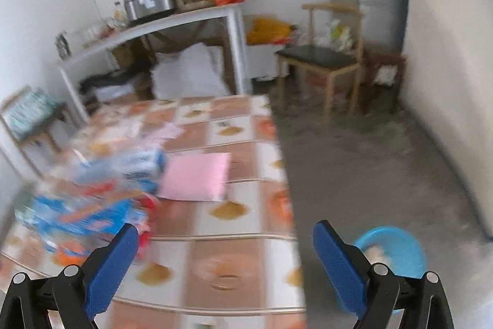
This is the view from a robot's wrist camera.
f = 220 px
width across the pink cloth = 10.7 cm
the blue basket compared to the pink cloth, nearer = the pink cloth
